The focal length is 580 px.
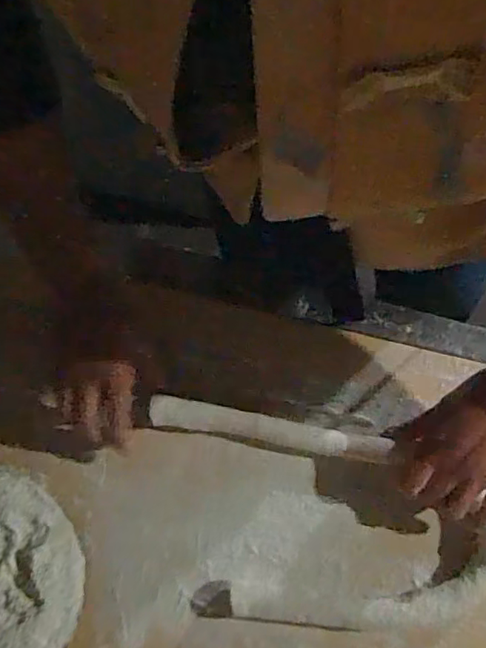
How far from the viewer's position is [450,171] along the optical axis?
214 mm

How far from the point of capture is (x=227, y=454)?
527mm

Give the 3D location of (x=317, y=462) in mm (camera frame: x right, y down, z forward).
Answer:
(69, 127, 517)

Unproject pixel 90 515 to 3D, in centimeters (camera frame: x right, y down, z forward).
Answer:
(-13.8, 17.5, 53.0)

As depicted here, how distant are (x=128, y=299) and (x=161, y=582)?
268 mm

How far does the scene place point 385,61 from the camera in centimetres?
18.2

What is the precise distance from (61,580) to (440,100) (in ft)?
1.577

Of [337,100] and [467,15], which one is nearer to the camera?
[467,15]

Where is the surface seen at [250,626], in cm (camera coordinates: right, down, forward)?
(0.7, 26.5, 49.0)

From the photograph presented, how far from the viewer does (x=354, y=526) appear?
50.0 cm

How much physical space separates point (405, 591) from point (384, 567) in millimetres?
27

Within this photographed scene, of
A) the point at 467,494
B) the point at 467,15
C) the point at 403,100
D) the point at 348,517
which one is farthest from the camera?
the point at 348,517

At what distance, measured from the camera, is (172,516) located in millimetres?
520

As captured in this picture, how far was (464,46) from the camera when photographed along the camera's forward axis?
17.3 centimetres

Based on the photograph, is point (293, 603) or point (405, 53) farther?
point (293, 603)

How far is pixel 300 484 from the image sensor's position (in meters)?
0.516

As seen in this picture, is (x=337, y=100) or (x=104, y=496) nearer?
(x=337, y=100)

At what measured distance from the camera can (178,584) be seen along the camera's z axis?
50.9 centimetres

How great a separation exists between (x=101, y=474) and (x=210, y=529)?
115 millimetres

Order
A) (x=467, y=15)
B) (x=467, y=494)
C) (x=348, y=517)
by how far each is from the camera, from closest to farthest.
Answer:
(x=467, y=15) < (x=467, y=494) < (x=348, y=517)

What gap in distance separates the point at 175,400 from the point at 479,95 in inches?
15.86

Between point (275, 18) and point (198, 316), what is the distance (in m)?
0.417

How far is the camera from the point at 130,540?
1.705 ft
